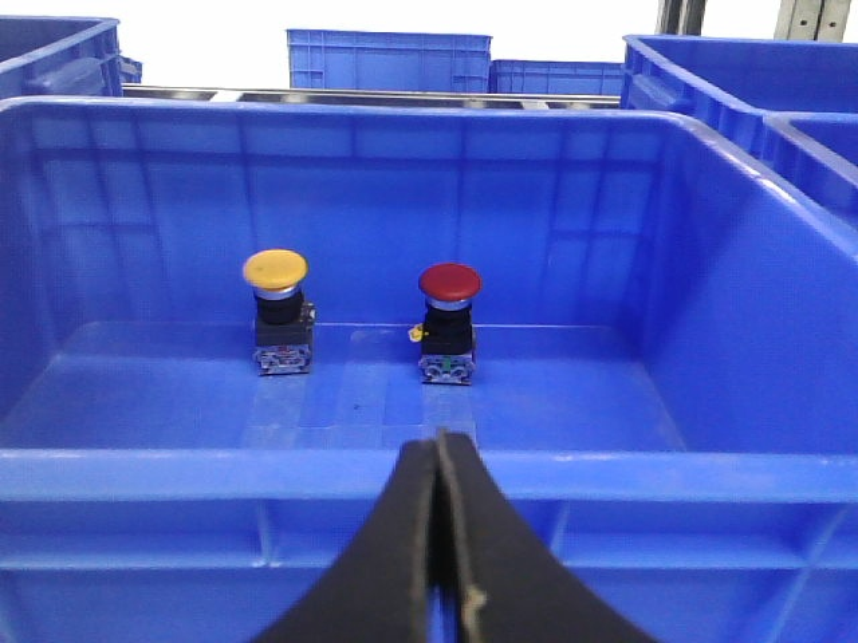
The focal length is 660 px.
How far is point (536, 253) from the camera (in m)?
0.462
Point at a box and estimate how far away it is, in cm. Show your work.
Position in the image: (326, 59)
Endpoints: (290, 58), (489, 64)
Apparent span = √((489 − 290)² + (64 − 58)²) = 199 px
True span ≈ 41.7 cm
Distance = focal length × true span ÷ apparent span = 660 × 41.7 ÷ 199 = 138.3 cm
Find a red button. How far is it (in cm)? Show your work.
Position in the image: (445, 281)
Endpoints: (420, 281), (480, 281)
Apparent span = 480 − 420 = 60 px
True span ≈ 3.7 cm
Distance = focal length × true span ÷ apparent span = 660 × 3.7 ÷ 60 = 40.7 cm
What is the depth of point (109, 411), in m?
0.406
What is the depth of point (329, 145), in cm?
41.6
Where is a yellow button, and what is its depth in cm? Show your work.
Position in the image: (278, 268)
Endpoints: (244, 269), (307, 269)
Apparent span = 307 − 244 = 63 px
True span ≈ 3.7 cm
Distance = focal length × true span ÷ apparent span = 660 × 3.7 ÷ 63 = 38.8 cm
